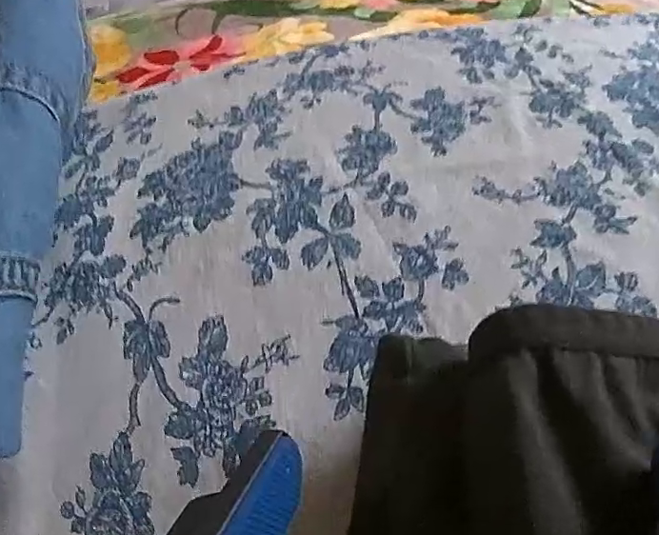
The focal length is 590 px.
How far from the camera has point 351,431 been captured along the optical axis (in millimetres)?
157

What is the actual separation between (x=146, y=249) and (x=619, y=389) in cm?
17.4

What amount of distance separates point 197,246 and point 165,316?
0.03m

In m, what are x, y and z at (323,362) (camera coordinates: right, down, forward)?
(-0.002, 0.028, 0.175)

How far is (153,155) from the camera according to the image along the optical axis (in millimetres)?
269

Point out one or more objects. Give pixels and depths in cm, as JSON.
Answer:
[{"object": "bed", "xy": [489, 150], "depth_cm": 23.8}]

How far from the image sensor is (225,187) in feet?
0.79

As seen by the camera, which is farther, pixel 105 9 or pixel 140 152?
pixel 105 9

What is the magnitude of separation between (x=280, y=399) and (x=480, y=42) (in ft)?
0.79

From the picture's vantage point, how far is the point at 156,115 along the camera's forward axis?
11.60 inches

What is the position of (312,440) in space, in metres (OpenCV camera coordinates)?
(-0.006, 0.047, 0.157)

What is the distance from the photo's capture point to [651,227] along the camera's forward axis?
0.642 ft

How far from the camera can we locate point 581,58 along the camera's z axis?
0.29m

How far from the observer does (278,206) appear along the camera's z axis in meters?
0.23

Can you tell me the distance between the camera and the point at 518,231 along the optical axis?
203 mm

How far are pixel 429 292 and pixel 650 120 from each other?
0.15 m

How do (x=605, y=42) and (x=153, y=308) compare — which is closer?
(x=153, y=308)

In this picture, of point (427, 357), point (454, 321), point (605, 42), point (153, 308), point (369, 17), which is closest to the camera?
point (427, 357)
